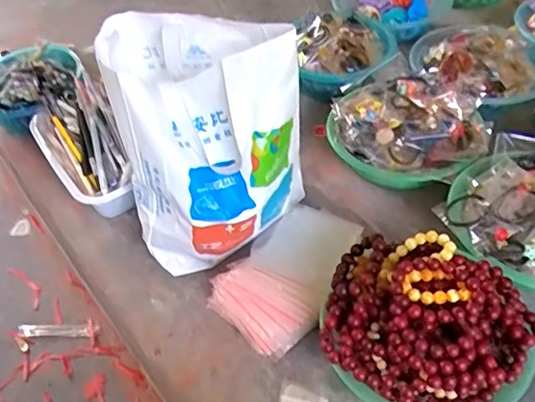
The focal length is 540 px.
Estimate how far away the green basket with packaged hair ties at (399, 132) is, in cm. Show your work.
Edge pixels: (326, 132), (491, 132)
Actual span ≈ 25.8 cm
Span in pixels = 491 - 326 = 165 px
Distance = focal length · actual span / span in pixels = 540 · 25.8 / 165 = 84.4 cm
